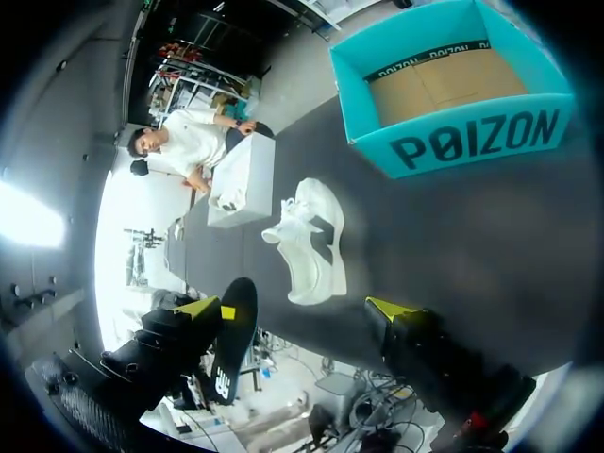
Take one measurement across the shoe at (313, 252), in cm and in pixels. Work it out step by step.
Physical span: about 23.0 cm
Endpoints: (291, 198), (332, 296)
Span in the image = sqrt((332 - 291)^2 + (296 - 198)^2) = 106 px
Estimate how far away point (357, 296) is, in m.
0.386
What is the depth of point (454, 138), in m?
0.185
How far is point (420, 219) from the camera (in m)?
0.307
